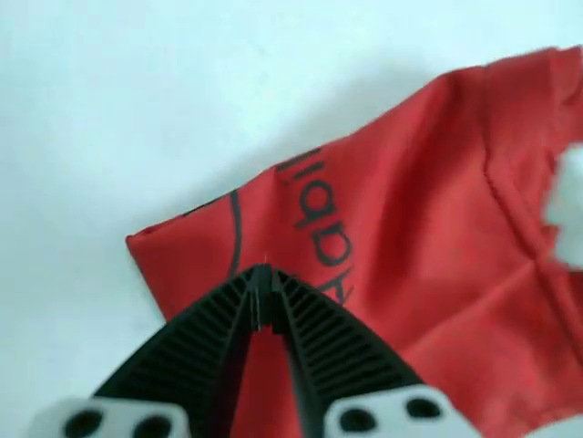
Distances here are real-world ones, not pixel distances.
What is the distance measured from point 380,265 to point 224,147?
8.1 cm

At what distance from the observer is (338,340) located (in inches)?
3.80

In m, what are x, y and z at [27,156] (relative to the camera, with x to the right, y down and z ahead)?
(-0.113, -0.027, 0.176)

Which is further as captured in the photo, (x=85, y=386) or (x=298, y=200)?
(x=85, y=386)

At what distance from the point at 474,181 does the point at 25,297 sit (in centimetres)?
19.9

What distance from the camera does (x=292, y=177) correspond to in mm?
164

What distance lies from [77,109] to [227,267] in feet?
0.299

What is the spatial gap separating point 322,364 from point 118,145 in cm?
13.3

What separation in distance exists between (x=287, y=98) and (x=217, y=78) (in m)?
0.030

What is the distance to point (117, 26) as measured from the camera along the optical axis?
0.168 m

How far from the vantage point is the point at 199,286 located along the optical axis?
0.174 m

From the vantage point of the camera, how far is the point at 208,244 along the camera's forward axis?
0.172m

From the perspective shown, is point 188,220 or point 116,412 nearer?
point 116,412

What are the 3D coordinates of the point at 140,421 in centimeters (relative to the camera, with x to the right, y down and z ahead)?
(-2.7, 3.5, 7.3)

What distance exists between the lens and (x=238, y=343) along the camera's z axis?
0.106m

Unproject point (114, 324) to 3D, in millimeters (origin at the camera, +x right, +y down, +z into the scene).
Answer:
(-80, 47, 186)

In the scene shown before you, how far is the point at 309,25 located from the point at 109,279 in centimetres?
13.8

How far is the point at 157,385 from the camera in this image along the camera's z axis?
85 millimetres

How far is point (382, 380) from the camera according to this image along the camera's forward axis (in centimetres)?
8.6

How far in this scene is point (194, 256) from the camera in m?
0.173

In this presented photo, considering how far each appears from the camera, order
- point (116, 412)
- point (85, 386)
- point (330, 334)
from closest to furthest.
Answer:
1. point (116, 412)
2. point (330, 334)
3. point (85, 386)

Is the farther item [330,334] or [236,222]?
[236,222]

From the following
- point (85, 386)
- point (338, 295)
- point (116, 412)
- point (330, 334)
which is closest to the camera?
point (116, 412)
